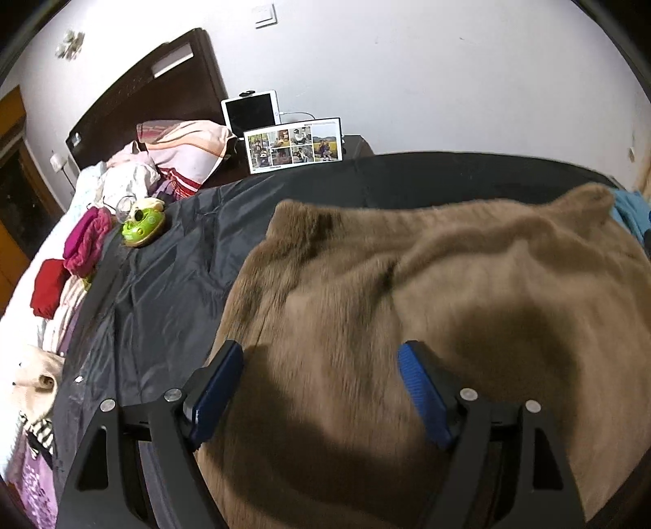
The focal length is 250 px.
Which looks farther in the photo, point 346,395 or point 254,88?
point 254,88

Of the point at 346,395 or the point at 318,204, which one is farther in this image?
the point at 318,204

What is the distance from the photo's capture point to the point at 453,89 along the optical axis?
0.56 meters

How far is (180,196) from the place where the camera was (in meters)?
0.78

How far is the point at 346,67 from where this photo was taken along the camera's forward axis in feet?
1.99

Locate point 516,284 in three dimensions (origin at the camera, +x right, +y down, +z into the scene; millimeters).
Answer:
(118, 4, 116)

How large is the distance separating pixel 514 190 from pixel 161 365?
444 millimetres

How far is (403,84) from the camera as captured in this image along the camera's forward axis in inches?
23.81

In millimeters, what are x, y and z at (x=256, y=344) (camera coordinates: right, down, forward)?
(-33, 35, 125)

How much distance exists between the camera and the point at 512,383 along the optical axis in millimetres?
89

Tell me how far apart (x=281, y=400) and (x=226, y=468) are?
0.147ft

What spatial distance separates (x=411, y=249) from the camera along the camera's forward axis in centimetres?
15.2

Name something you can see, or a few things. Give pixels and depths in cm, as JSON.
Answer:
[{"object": "green toy", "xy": [143, 230], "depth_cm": 26.7}, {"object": "brown fleece garment", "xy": [407, 265], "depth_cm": 14.4}, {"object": "black sheet", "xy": [163, 285], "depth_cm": 23.0}]

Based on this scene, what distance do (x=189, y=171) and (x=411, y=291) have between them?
87.8 cm

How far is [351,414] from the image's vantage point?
98mm

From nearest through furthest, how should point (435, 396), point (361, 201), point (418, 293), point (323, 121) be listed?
point (435, 396) < point (418, 293) < point (361, 201) < point (323, 121)

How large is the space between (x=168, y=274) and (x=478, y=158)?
1.474 ft

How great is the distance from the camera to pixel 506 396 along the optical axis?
0.09 metres
